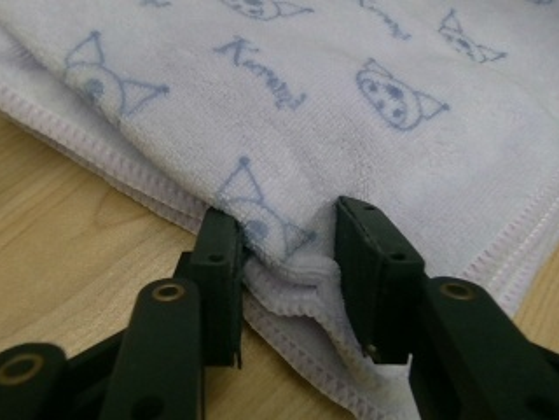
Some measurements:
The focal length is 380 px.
Question: Tell me the distance between the camera and the surface at (318,217).
A. 9 centimetres B. 14 centimetres C. 24 centimetres
Answer: A

Question: Is the surface at (521,370) or the surface at (27,167) the nearer one?
A. the surface at (521,370) B. the surface at (27,167)
Answer: A

Question: Let me check the distance from the surface at (27,167) to the surface at (465,177).
A. 12 centimetres B. 42 centimetres C. 23 centimetres D. 7 centimetres
Answer: A

Question: The surface at (489,319) and the surface at (465,177): which one is nearer to the camera?
A. the surface at (489,319) B. the surface at (465,177)
Answer: A

Question: Can you tell how far the surface at (179,251) is from the camera?
A. 33 centimetres B. 15 centimetres C. 11 centimetres D. 22 centimetres
Answer: C

